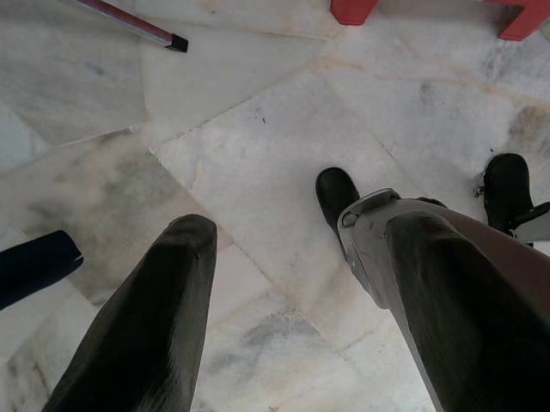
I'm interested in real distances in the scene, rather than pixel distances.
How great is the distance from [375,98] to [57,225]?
0.647 metres

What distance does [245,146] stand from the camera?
0.635 m

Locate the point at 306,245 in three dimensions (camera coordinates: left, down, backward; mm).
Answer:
(-51, 69, -652)

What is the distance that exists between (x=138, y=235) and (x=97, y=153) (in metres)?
0.173

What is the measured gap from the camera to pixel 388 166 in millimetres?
630

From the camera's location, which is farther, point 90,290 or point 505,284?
point 90,290

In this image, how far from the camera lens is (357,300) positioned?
0.661 meters

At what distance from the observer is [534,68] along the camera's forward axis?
1.967 ft

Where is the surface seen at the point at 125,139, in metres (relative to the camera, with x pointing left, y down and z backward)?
(0.284, -0.127, -0.647)

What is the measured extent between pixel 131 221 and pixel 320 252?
36.3 centimetres

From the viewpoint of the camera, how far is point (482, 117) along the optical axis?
0.614m

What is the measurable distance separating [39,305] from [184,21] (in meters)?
0.625

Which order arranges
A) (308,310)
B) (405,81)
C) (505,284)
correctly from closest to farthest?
(505,284)
(405,81)
(308,310)

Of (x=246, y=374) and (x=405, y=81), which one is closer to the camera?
(x=405, y=81)

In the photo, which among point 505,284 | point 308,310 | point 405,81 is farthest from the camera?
point 308,310

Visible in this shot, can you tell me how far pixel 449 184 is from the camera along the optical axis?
630 millimetres

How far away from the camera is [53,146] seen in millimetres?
661

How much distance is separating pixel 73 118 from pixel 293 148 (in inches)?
16.35

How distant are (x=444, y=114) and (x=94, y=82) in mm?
635

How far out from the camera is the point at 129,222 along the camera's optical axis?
2.193 feet

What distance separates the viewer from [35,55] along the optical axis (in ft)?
2.106

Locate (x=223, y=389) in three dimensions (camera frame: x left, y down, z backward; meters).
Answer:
(0.113, 0.365, -0.705)

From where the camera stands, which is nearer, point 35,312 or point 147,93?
point 147,93
